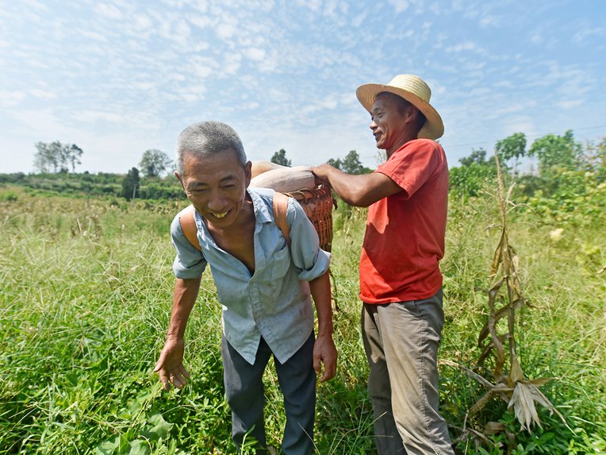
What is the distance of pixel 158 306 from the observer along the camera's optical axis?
103 inches

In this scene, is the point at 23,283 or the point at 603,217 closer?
the point at 23,283

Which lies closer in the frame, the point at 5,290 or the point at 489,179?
the point at 5,290

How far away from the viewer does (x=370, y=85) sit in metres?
1.95

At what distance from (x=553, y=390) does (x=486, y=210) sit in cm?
260

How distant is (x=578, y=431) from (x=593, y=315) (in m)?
1.40

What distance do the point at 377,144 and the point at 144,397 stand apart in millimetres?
1965

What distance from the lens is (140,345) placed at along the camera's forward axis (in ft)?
7.58

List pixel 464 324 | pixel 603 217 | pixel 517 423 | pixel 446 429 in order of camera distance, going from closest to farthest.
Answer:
1. pixel 446 429
2. pixel 517 423
3. pixel 464 324
4. pixel 603 217

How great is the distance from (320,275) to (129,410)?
1323 mm

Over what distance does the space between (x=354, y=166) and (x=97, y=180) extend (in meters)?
56.1

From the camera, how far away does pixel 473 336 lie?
2612mm

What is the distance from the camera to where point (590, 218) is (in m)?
4.61

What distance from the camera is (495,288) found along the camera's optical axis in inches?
75.0

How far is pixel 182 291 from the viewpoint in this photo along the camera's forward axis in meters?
1.68

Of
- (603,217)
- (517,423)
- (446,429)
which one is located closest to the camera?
(446,429)

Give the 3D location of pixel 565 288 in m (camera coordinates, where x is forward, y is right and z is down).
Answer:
(2.97, 2.36, 0.55)

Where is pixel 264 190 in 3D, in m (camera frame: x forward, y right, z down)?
(1.52, -0.18, -0.18)

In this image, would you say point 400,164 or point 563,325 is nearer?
point 400,164

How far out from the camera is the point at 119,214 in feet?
20.9

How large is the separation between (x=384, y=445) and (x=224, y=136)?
1.80 meters

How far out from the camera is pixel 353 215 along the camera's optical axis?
4685 millimetres

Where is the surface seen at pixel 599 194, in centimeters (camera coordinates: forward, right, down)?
(471, 422, -48)
